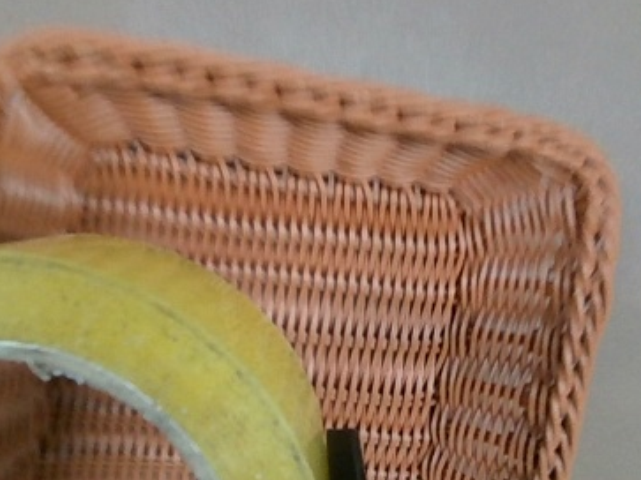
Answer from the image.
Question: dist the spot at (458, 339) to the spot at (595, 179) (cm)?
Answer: 10

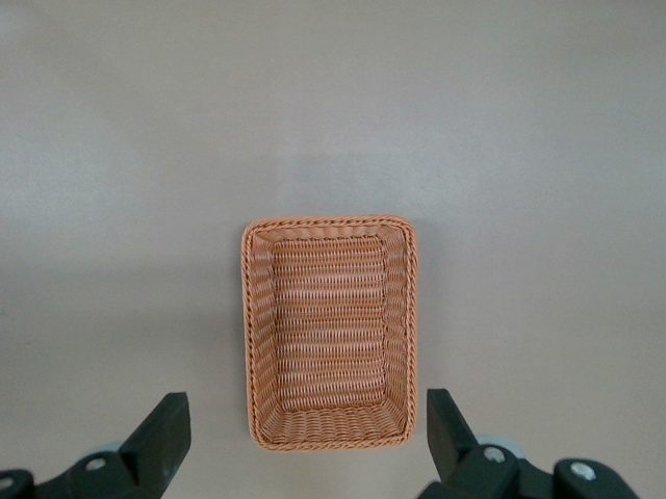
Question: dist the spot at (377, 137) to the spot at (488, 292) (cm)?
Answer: 30

